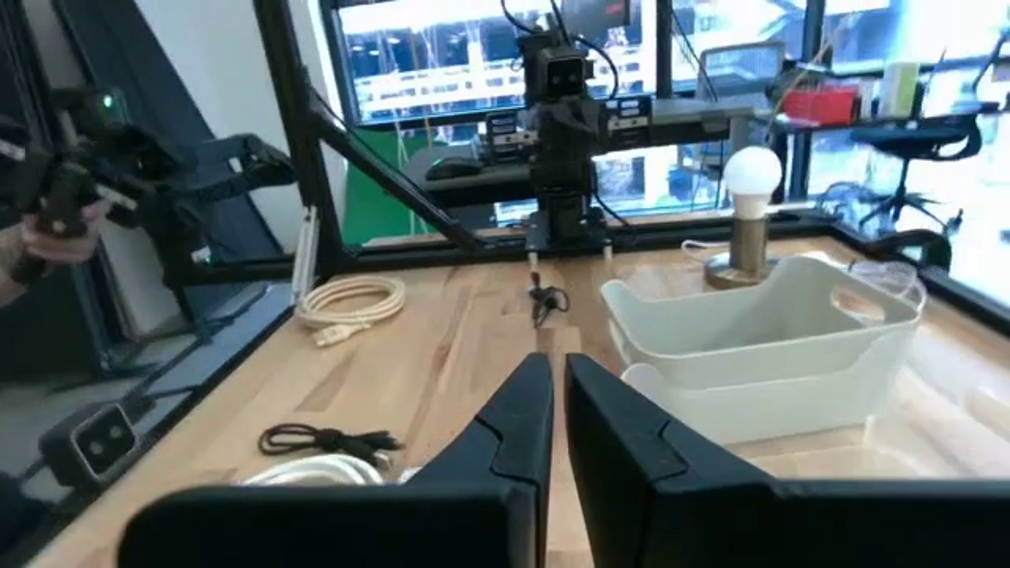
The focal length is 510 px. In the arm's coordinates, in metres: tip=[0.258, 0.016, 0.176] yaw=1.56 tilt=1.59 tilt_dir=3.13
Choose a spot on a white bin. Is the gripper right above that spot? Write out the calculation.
White bin: at (759, 363)
Going straight down, the gripper lands: below the image
Error right in the image ≈ 0.131 m
Error up in the image ≈ 0.191 m
Image right, in the arm's axes = (cos(yaw), sin(yaw)) = (cos(1.56), sin(1.56)) = (0.011, 1.000)
Image up, in the arm's axes = (-sin(yaw), cos(yaw)) = (-1.000, 0.011)
Move = error right × image right + error up × image up = 0.131 × (0.011, 1.000) + 0.191 × (-1.000, 0.011) = (-0.190, 0.133) m
Goal = tip + move = (0.258, 0.016) + (-0.190, 0.133) = (0.068, 0.149) m
Length of the move = √((-0.190)² + 0.133²) = 0.232 m
Lined up (within 0.02 m)? 0.232 ≥ 0.02, so no
